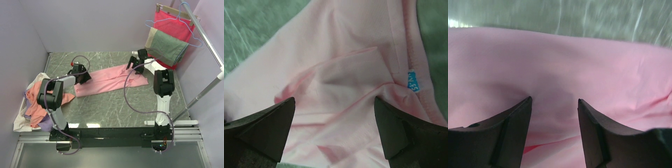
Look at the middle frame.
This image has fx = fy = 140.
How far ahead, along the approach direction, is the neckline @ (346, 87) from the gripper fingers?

1.1 centimeters

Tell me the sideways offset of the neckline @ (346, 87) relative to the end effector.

1.4 centimeters right

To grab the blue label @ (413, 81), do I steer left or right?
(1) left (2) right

(2)

